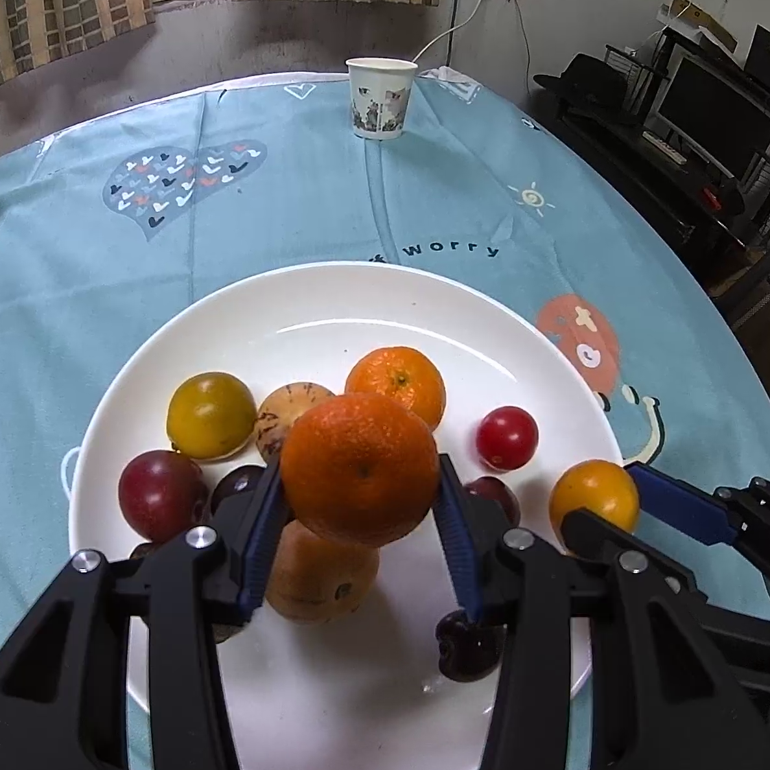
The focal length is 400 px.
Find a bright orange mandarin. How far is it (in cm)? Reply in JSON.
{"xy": [359, 478], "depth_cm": 9.6}
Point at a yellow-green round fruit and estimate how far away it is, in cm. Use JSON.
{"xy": [210, 413], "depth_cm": 15.5}
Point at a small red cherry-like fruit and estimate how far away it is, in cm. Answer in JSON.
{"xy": [508, 437], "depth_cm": 16.9}
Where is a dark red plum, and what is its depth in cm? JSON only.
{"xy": [161, 494], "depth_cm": 13.4}
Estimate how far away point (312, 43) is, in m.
0.756
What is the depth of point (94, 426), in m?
0.151
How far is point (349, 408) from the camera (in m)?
0.106
